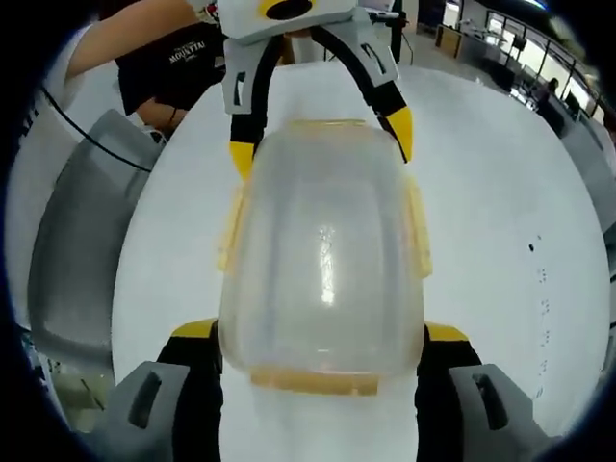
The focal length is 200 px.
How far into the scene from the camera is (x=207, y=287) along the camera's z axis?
0.581 feet

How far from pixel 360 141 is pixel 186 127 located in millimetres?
374

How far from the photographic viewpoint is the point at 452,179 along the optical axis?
19.7 cm

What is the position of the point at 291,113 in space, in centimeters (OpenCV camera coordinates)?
(-3.8, -18.7, 27.3)

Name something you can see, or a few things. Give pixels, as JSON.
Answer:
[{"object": "chair", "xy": [83, 231]}, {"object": "container", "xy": [322, 250]}, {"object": "black shirt", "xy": [173, 67]}]

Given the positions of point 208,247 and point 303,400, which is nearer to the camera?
point 303,400

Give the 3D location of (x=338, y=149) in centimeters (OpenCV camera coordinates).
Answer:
(1.7, -6.4, 14.4)

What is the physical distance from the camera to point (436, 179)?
0.199 metres

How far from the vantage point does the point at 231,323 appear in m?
0.095

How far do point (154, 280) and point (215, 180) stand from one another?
14.9cm

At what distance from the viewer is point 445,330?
0.081m

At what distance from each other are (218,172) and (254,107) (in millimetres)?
142

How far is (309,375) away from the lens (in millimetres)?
80

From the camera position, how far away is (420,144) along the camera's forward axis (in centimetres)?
22.3

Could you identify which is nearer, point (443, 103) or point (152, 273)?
point (152, 273)

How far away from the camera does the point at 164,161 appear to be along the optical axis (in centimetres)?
27.6

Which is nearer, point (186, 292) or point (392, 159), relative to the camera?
point (392, 159)

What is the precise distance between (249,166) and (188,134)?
0.905ft
